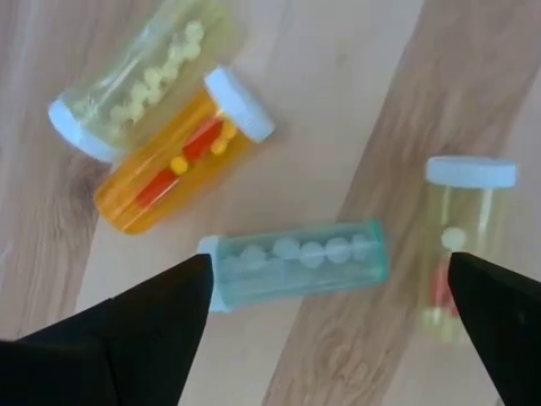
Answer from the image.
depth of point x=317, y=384 0.151 metres
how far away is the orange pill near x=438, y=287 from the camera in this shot 0.137 metres
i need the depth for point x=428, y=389 0.145 metres
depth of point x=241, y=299 0.129 metres
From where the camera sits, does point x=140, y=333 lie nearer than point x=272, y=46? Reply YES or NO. YES
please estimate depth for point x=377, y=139 0.131 metres
